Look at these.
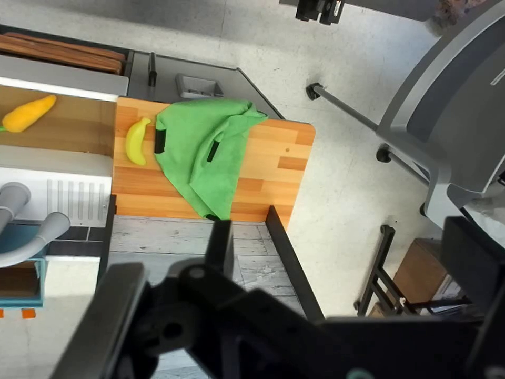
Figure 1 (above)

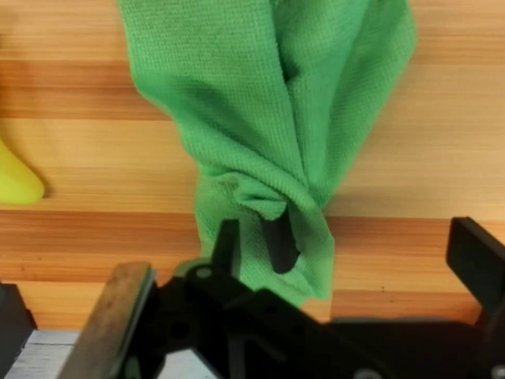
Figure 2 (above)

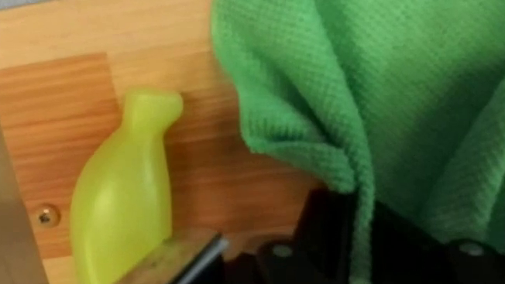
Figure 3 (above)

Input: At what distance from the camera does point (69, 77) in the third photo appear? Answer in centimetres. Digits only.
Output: 17.0
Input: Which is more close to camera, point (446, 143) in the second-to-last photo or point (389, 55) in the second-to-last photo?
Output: point (389, 55) in the second-to-last photo
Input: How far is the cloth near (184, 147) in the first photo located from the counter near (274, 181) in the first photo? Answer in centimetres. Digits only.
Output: 19.2
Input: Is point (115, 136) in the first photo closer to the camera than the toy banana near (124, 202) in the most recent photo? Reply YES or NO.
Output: NO
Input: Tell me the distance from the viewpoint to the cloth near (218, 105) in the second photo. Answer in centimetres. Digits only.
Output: 16.5
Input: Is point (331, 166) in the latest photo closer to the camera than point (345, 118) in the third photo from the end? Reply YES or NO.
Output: YES
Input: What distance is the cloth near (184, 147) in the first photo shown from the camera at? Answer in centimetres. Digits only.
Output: 75.6
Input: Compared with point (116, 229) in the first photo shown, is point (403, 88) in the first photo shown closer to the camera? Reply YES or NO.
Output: NO
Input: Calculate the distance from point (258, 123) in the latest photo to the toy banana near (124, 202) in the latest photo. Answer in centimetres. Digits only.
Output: 4.1
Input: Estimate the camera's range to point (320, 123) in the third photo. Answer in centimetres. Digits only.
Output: 16.0
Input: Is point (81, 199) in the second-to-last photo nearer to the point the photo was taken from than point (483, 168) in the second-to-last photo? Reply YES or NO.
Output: NO
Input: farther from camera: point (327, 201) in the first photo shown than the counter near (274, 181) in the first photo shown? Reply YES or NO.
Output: YES
